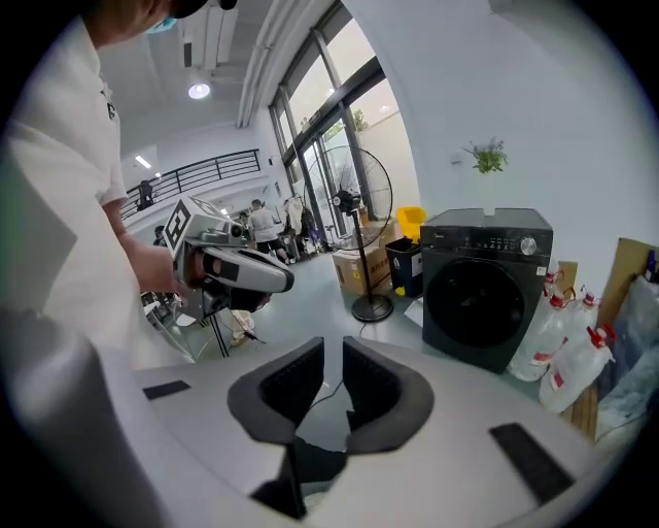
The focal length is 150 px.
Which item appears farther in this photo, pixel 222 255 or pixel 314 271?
pixel 314 271

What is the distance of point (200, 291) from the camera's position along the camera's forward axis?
0.150 m

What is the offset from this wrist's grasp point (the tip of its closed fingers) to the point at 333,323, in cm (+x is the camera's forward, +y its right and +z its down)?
(136.2, 2.8, 54.9)

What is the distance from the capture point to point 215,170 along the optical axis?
138.03 inches

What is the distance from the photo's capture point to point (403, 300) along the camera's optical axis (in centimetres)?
149.8

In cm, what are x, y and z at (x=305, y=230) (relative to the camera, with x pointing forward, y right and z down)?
(361.5, -60.8, -74.5)

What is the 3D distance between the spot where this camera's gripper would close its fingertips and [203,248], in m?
0.151

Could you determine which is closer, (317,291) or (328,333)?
(328,333)

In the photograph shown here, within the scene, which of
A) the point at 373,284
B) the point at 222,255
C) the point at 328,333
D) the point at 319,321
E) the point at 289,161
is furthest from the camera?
the point at 289,161

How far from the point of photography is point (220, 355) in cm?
126.3

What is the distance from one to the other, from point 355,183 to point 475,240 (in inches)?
78.70

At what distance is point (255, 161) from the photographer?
13.166ft

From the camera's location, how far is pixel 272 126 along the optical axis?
339.8cm

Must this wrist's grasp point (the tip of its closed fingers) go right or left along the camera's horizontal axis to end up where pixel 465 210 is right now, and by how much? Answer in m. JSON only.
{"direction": "right", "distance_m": 0.851}

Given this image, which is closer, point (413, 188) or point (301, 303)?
point (413, 188)

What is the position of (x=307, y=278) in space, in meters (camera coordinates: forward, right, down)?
(2.649, -0.407, 0.293)

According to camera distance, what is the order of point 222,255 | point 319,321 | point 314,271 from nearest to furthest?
point 222,255, point 319,321, point 314,271

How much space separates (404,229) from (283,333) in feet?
5.545

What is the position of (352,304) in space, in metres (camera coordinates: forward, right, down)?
(1.612, 0.230, 0.455)

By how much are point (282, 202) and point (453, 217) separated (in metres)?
4.113

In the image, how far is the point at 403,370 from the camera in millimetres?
63

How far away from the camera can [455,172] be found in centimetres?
95.1

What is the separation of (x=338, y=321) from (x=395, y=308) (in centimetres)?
57.9

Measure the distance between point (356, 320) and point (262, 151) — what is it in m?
5.073

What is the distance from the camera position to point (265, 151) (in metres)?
3.698

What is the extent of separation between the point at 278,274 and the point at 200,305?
0.111 m

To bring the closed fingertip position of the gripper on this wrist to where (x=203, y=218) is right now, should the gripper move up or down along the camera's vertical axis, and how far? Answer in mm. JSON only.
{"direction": "up", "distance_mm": 102}
